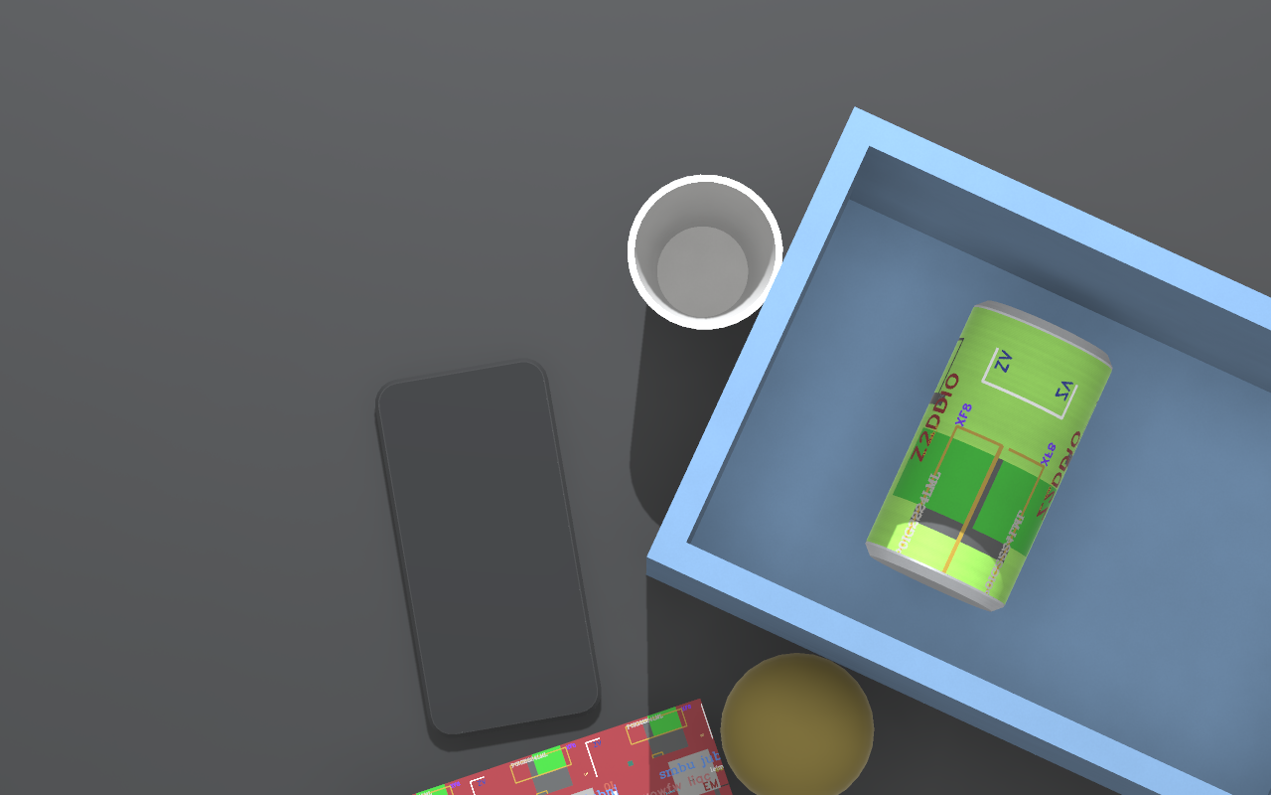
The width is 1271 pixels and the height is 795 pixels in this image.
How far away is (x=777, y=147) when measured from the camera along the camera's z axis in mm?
2487

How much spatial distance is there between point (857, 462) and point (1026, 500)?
93mm

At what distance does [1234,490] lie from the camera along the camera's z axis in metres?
2.474

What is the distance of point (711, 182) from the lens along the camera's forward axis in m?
2.385

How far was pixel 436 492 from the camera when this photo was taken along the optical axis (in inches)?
97.20

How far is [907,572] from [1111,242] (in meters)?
0.236

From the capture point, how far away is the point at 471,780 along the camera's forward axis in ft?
8.013

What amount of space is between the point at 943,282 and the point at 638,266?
15.9 centimetres

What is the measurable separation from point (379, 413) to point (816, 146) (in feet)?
0.743

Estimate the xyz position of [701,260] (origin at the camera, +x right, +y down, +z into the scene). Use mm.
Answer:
(29, -60, 2480)

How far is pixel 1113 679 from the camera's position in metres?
2.469

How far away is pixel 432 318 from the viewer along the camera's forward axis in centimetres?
248.2

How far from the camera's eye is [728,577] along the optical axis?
225.5 centimetres

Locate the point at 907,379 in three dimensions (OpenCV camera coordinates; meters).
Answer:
(0.120, -0.008, 2.477)
